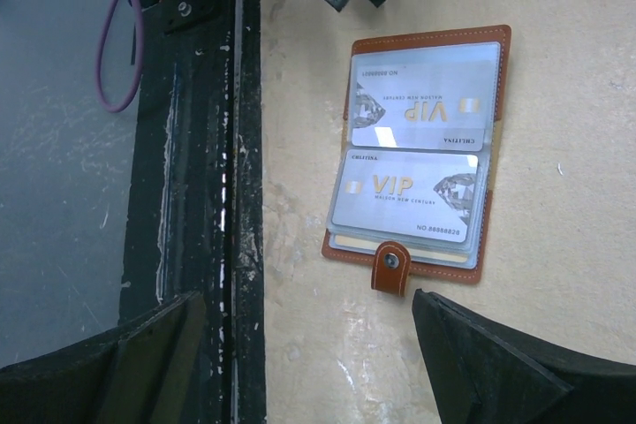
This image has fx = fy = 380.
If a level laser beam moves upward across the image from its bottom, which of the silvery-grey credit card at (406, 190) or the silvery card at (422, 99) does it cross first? The silvery-grey credit card.
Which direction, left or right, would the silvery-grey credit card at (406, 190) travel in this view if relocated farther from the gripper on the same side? Right.
